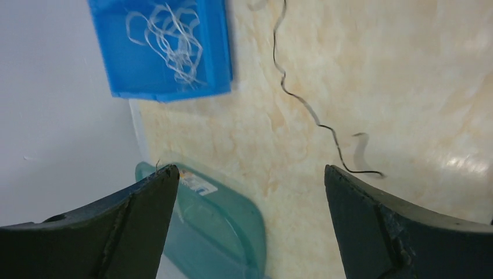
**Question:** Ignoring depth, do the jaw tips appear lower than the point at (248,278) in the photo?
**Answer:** no

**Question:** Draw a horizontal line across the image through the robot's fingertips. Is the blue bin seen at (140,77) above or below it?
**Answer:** above

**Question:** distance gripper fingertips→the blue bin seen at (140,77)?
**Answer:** 0.421 m

